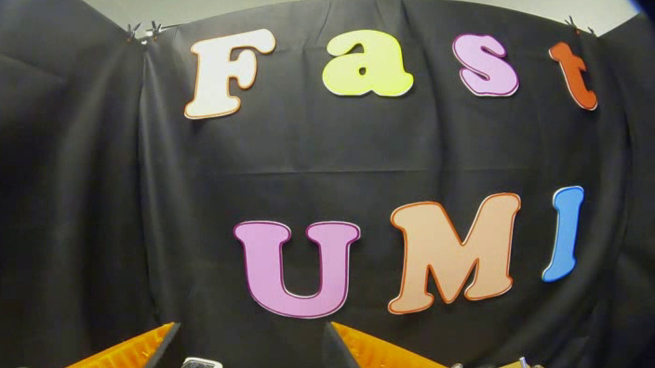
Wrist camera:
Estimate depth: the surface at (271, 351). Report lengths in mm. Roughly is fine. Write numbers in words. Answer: Six hundred sixty-four millimetres
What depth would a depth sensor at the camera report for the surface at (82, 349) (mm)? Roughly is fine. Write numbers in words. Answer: Three hundred sixty-two millimetres
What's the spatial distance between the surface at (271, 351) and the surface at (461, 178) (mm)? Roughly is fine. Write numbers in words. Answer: Six hundred seventy-six millimetres
